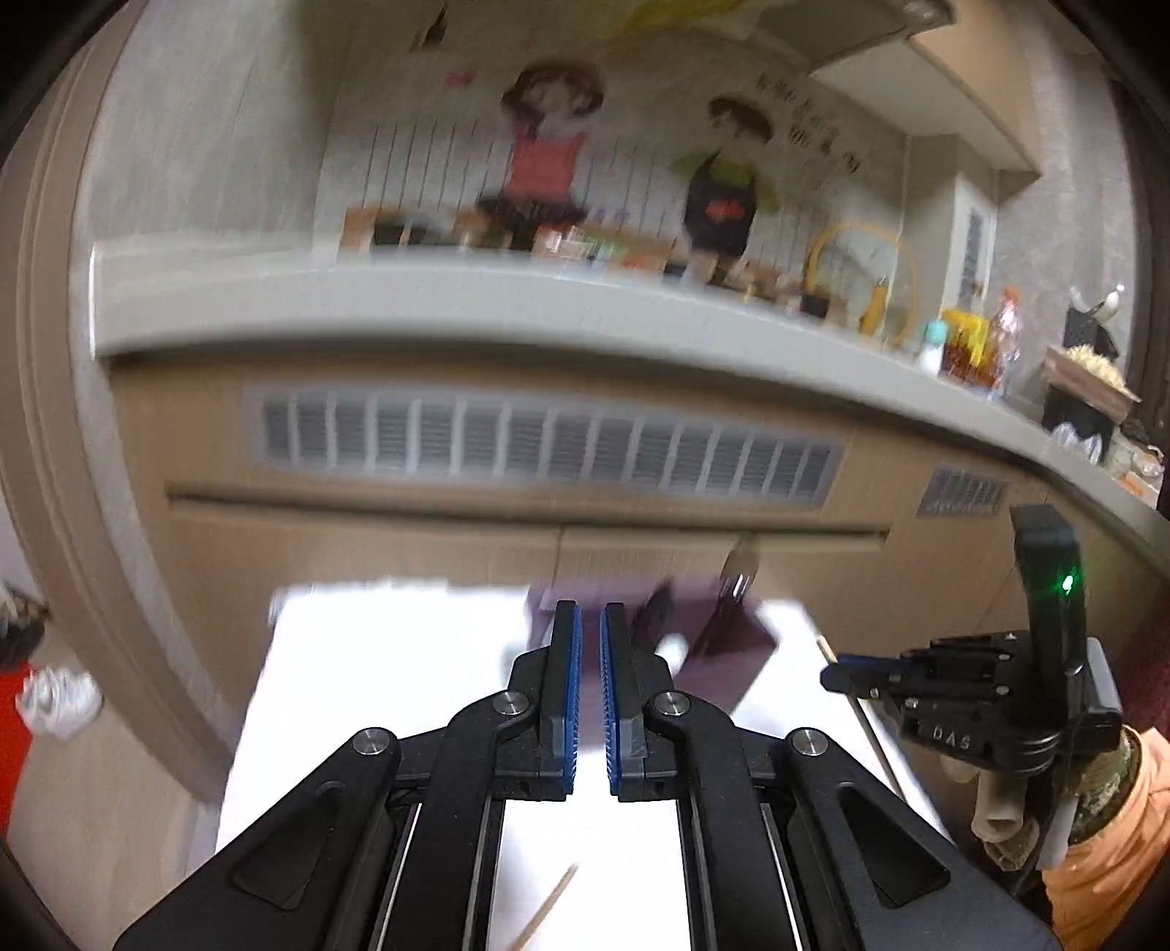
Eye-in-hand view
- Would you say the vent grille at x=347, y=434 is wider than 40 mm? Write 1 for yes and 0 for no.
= 1
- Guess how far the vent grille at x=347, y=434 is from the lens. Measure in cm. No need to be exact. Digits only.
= 34
